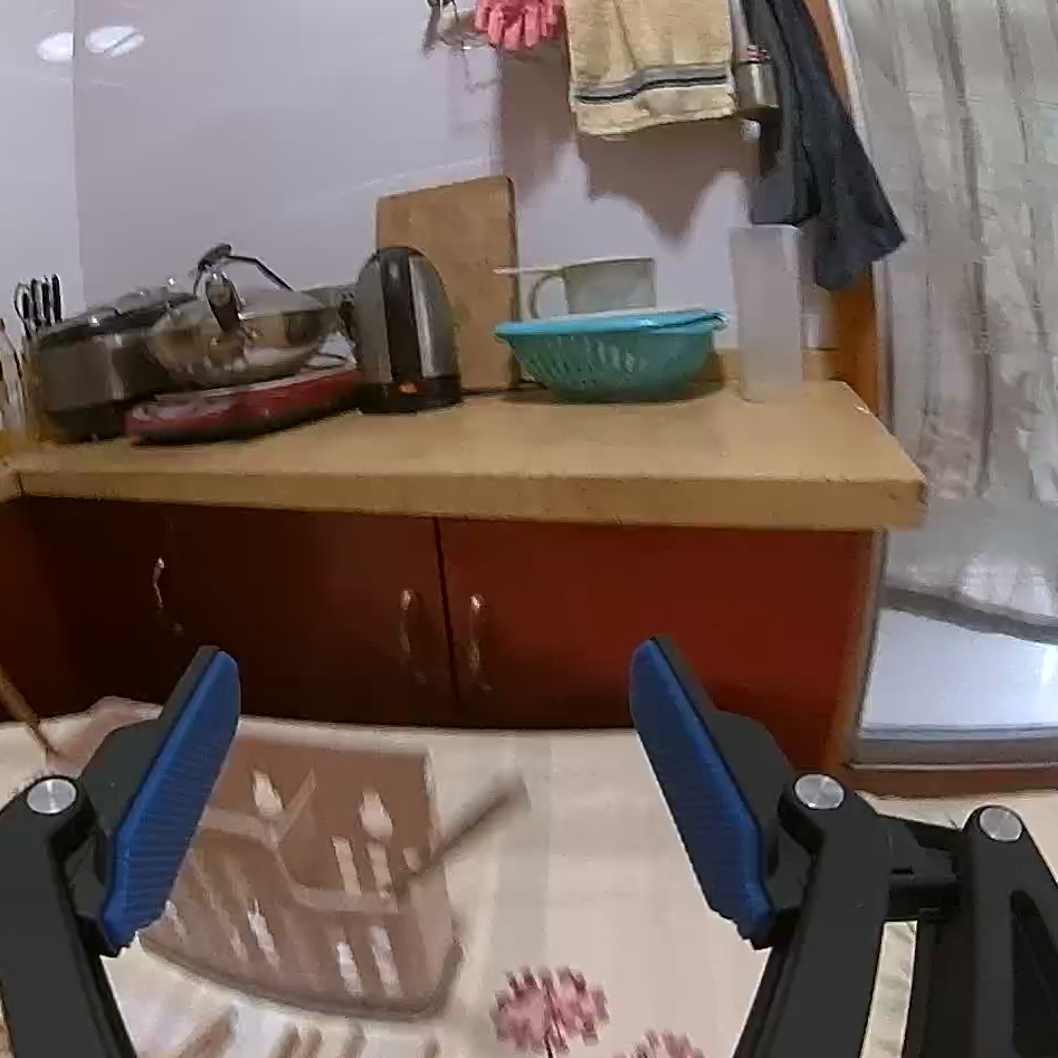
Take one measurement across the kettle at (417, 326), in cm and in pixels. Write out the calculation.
Physical span ≈ 14.0 cm
Opposite edges: (354, 332), (454, 324)
Apparent span = √((454 − 354)² + (332 − 324)²) = 100 px
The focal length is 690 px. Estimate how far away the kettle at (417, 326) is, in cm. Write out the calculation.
Distance from the camera = focal length × physical span ÷ apparent span = 690 × 14.0 ÷ 100 = 96.6 cm
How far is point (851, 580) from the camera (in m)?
0.46
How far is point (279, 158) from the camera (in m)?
1.24
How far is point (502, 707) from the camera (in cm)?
63.5
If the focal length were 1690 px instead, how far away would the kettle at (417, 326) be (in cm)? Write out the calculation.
Distance from the camera = focal length × physical span ÷ apparent span = 1690 × 14.0 ÷ 100 = 236.6 cm
